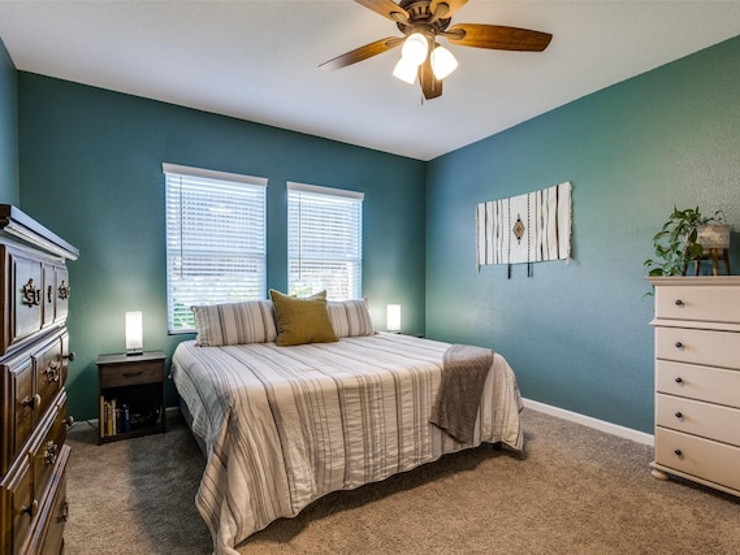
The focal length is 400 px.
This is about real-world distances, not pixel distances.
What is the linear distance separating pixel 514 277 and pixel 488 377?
62.0 inches

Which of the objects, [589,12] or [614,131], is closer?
[589,12]

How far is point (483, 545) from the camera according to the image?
172 cm

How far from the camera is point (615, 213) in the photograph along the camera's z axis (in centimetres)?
301

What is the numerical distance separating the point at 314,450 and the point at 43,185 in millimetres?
2876

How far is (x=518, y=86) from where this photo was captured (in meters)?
3.02

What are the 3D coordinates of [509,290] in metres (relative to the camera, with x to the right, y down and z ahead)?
(1.36, 0.13, 3.85)

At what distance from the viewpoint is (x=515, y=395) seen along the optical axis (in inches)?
102

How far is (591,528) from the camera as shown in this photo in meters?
1.82

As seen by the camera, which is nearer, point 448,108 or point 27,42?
point 27,42

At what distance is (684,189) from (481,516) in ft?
8.09

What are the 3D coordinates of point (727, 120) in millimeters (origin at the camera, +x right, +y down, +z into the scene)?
(2244, -985, 2432)

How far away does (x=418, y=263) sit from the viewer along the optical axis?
4.89 meters

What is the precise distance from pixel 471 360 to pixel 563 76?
2.17 m

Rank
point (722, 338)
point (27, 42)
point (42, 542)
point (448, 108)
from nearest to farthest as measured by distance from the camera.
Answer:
point (42, 542), point (722, 338), point (27, 42), point (448, 108)

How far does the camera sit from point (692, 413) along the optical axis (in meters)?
2.15

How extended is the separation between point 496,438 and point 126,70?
3.61 m

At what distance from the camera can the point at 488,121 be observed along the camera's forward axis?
3.70m

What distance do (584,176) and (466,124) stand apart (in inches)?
46.7

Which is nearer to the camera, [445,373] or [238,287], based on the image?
[445,373]

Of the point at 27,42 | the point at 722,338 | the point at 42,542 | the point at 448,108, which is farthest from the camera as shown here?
the point at 448,108

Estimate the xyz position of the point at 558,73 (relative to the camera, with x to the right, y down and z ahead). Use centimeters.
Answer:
(136, -146, 282)

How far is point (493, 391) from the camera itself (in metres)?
2.54
